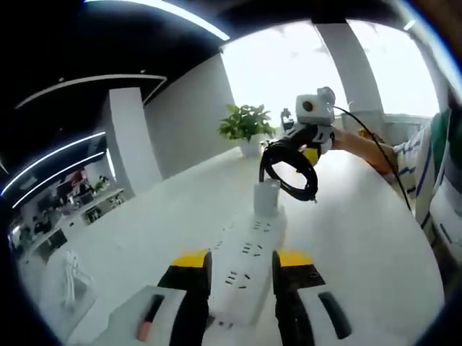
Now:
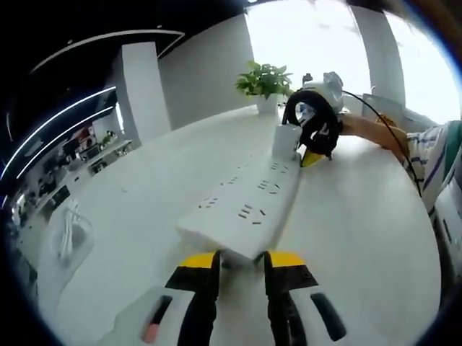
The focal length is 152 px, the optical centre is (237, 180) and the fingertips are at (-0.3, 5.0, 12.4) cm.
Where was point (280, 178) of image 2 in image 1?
[263, 238]
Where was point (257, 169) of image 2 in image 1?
[240, 231]
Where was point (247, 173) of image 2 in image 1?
[232, 236]
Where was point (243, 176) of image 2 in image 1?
[228, 240]
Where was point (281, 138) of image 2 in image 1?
[261, 196]
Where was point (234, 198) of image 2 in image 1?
[221, 265]
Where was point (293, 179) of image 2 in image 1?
[277, 234]
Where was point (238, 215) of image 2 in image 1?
[225, 282]
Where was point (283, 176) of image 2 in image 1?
[266, 234]
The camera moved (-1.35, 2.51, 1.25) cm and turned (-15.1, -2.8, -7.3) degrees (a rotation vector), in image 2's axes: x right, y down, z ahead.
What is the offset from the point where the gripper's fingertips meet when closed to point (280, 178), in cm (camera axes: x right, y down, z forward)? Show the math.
Same point in image 1: (263, 238)
Lens distortion: too large to triangulate
Depth ~ 18.7 cm
Right of the camera ~ 5.5 cm
Down from the camera ~ -0.2 cm
From the fingertips = (right, down, depth) - fingertips = (5.5, -0.2, 18.7) - (-0.3, 5.0, 12.4) = (5.8, -5.2, 6.3) cm
Is that point where the fingertips would close? no
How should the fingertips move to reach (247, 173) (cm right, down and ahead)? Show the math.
Same point in image 1: (232, 236)
Lens distortion: too large to triangulate
Depth ~ 19.2 cm
Right of the camera ~ 1.4 cm
Down from the camera ~ -0.8 cm
From the fingertips = (right, down, depth) - fingertips = (1.4, -0.8, 19.2) - (-0.3, 5.0, 12.4) = (1.7, -5.8, 6.8) cm
Is that point where the fingertips would close? no
